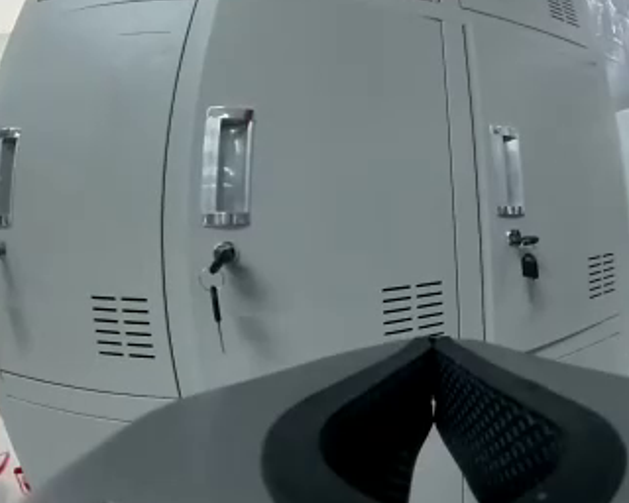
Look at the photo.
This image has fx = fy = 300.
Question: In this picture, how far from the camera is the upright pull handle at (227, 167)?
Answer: That's 27.6cm.

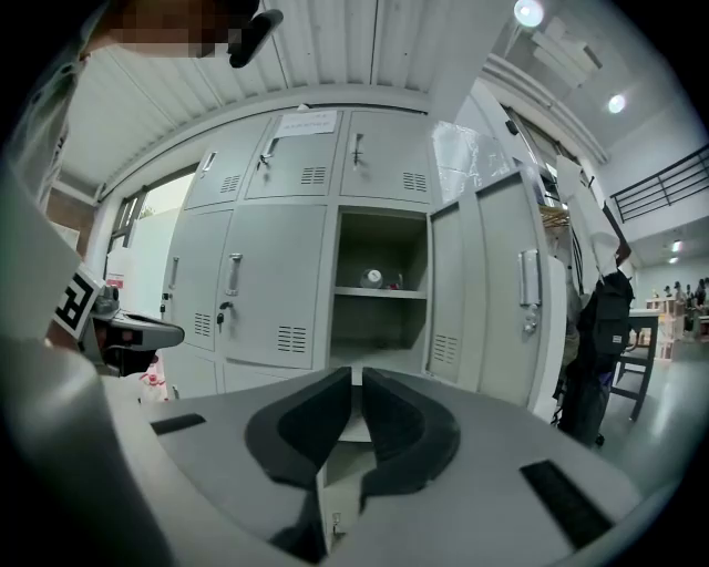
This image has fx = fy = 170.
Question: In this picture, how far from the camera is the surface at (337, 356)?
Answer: That's 50.0cm.

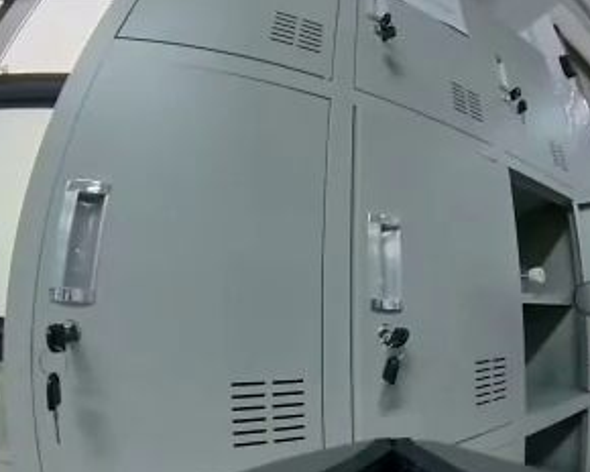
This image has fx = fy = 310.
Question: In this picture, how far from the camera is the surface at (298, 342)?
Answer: That's 28.2cm.

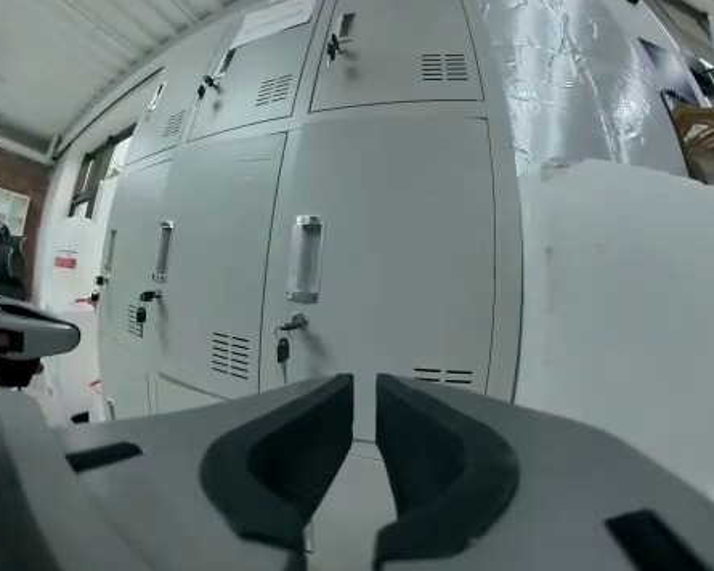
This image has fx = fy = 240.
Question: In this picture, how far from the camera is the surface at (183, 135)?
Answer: That's 39.8cm.

